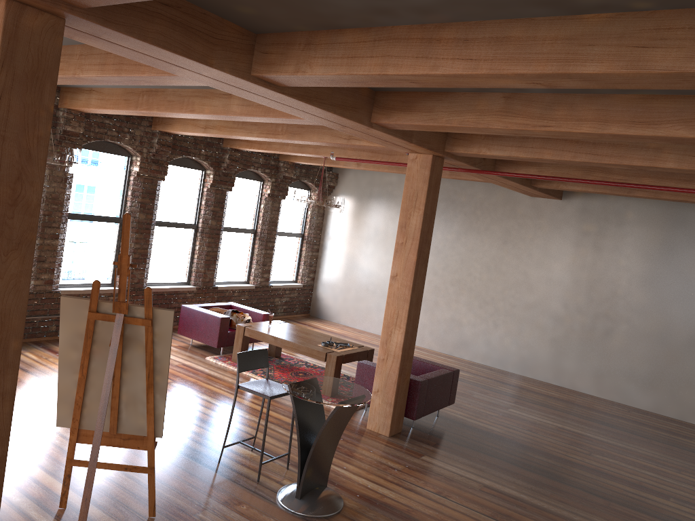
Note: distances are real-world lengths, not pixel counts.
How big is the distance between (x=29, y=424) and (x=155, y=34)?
4.02 meters

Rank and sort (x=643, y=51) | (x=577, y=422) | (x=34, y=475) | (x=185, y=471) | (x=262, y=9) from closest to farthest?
(x=643, y=51) → (x=262, y=9) → (x=34, y=475) → (x=185, y=471) → (x=577, y=422)

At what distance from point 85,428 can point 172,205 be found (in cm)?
620

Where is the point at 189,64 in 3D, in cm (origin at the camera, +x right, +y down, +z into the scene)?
(-96, -102, 365)

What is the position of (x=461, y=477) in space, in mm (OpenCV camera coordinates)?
(1086, 2336, 5742)

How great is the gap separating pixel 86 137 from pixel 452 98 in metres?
5.64

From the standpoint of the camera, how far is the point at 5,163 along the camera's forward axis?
2.85 m

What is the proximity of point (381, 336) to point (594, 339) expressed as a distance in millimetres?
4851

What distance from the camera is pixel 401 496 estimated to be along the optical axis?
5159 millimetres

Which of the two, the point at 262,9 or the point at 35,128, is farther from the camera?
the point at 262,9

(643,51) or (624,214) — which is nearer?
(643,51)

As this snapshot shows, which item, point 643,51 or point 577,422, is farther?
point 577,422

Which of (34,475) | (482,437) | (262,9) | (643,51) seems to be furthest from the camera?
(482,437)

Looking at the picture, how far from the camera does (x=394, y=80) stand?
3421 mm

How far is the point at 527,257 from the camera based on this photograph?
1045 centimetres

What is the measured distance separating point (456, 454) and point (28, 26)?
17.9 ft

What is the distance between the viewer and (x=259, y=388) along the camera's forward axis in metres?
5.23

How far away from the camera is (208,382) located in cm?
742

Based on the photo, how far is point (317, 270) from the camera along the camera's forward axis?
12997 mm

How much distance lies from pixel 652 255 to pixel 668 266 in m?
0.28

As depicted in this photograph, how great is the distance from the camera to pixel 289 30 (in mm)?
3679

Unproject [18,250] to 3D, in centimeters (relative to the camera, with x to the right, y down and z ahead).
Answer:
(-162, 9, 296)

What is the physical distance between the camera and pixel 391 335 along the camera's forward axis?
6544 millimetres
